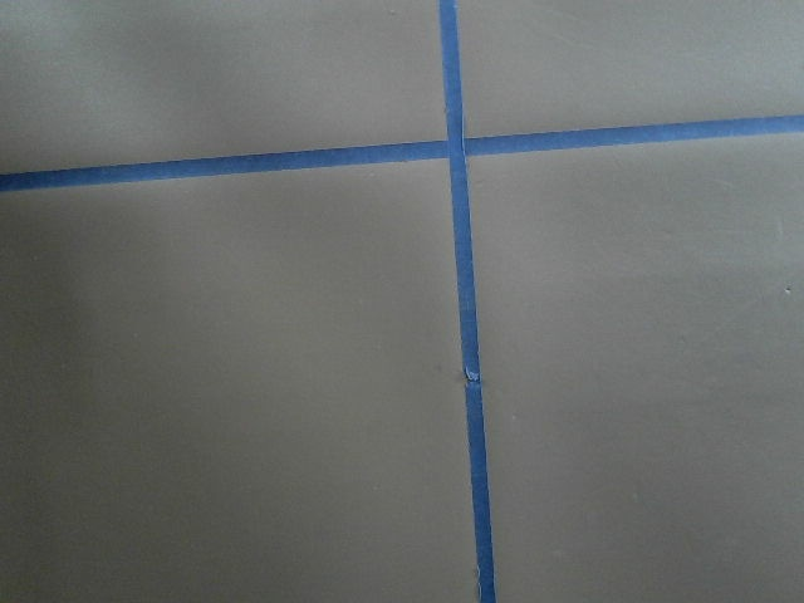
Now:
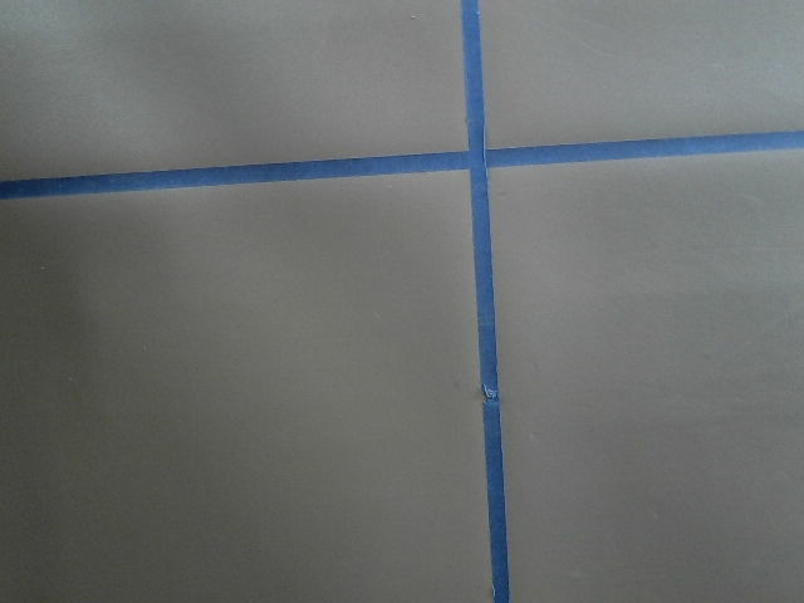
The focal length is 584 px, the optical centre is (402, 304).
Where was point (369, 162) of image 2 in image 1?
[352, 152]
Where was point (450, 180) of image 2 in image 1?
[430, 168]
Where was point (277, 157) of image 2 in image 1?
[262, 148]
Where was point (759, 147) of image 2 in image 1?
[730, 133]
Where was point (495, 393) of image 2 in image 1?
[477, 376]
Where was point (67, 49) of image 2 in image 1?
[59, 47]
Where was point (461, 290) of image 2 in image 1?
[442, 276]
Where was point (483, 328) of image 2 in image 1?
[464, 312]
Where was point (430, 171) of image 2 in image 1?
[410, 160]
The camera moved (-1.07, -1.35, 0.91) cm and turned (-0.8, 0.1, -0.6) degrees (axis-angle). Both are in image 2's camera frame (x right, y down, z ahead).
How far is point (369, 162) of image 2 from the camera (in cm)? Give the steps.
Match in image 1: (352, 152)
Lens distortion: small
Corrected for the turn = (352, 152) rotated by (0.8, -0.1, 0.6) degrees = (352, 143)
Shift in y = 143 - 162 = -19 px
Pixels from centre = 143 - 304 = -161 px
Depth = (focal length * move down - pixels from centre * move ahead) / shift = (584 * (-1.35) - (-161) * 0.91) / (-19) = (-788.4 - (-146.51)) / (-19) = -641.89 / (-19) = 33.8 cm
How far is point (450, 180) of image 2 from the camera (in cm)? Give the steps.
Match in image 1: (430, 168)
Lens distortion: small
Corrected for the turn = (430, 168) rotated by (0.8, -0.1, 0.6) degrees = (431, 160)
Shift in y = 160 - 180 = -20 px
Pixels from centre = 160 - 304 = -144 px
Depth = (focal length * move down - pixels from centre * move ahead) / shift = (584 * (-1.35) - (-144) * 0.91) / (-20) = (-788.4 - (-131.04)) / (-20) = -657.36 / (-20) = 32.9 cm
